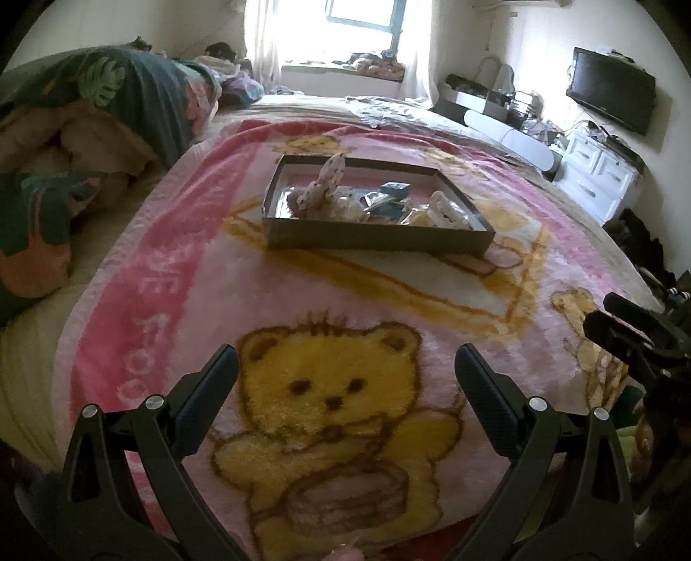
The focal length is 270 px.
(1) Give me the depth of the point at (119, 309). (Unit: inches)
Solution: About 7.8in
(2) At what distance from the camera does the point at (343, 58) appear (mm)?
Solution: About 2252mm
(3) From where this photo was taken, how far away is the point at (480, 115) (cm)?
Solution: About 186.5cm
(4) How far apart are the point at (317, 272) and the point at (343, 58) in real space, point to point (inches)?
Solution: About 123.1in
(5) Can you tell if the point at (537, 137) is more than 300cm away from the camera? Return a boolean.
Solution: False
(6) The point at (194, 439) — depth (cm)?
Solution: About 6.6cm
